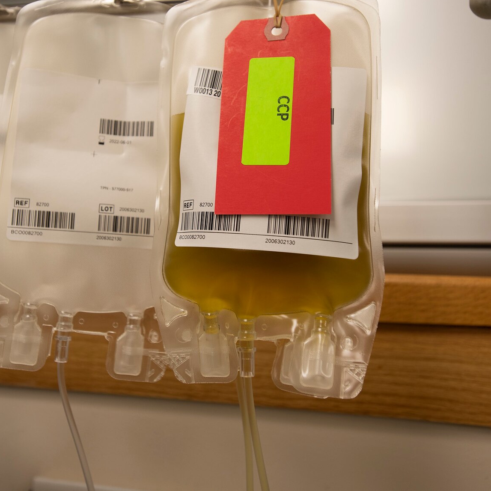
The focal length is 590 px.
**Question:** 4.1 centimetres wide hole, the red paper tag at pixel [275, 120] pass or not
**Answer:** No

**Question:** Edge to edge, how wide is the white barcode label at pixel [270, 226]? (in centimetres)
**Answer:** The white barcode label at pixel [270, 226]: about 10.0 centimetres.

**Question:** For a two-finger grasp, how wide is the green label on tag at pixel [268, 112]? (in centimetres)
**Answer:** 2.6 centimetres, roughly.

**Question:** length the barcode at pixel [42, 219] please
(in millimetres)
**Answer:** Somewhere around 38 millimetres.

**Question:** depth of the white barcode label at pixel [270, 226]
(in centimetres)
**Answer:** 31.0 centimetres.

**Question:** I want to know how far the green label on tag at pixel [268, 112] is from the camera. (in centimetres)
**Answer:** It's roughly 32.3 centimetres from the lens.

